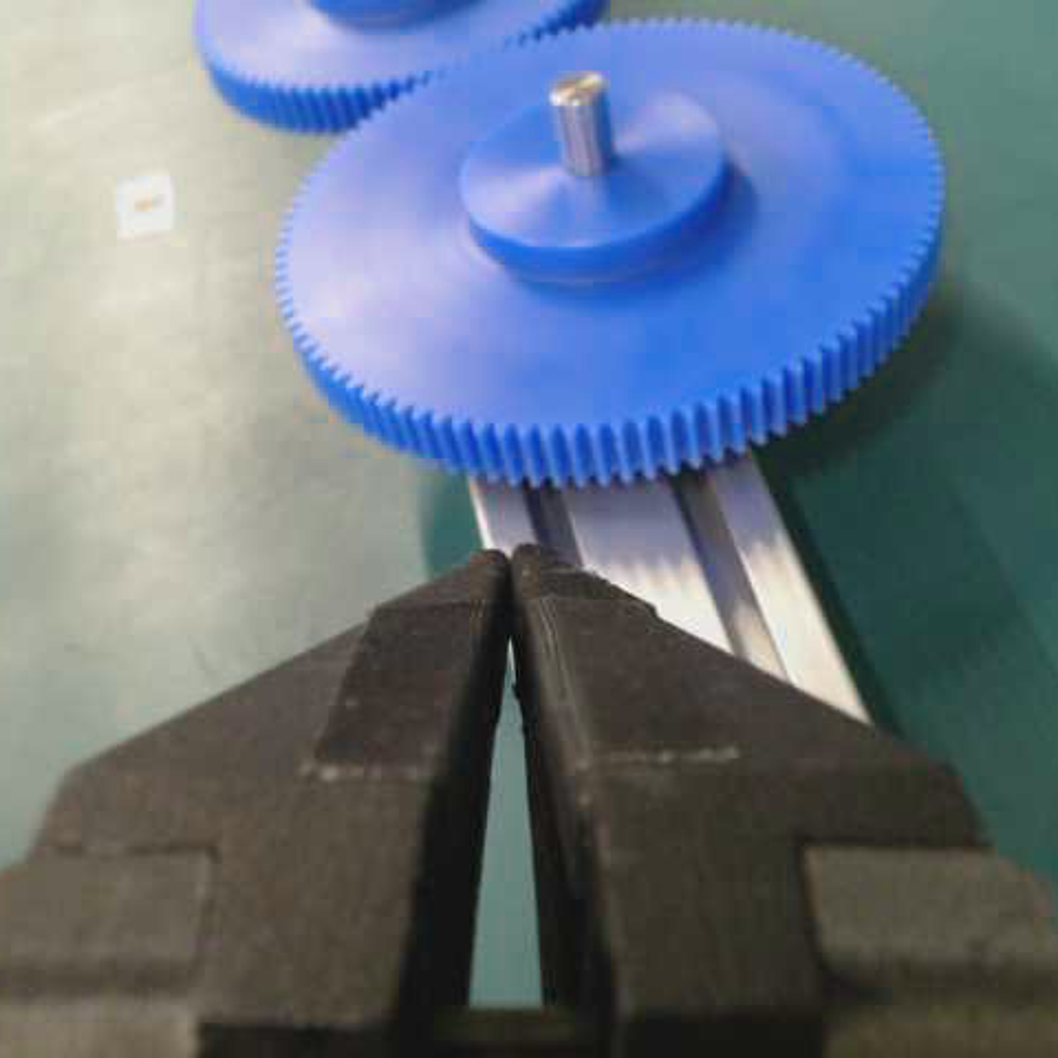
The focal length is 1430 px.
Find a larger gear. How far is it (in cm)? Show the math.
Pixel: (607, 309)
Endpoints: (277, 282), (942, 221)
Apparent span = √((942 - 277)² + (282 - 221)²) = 668 px
Actual span ≈ 14.6 cm
Depth = focal length × actual span / apparent span = 1430 × 14.6 / 668 = 31.3 cm
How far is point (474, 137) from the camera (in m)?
0.348
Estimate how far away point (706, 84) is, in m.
0.346
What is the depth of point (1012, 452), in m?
0.322
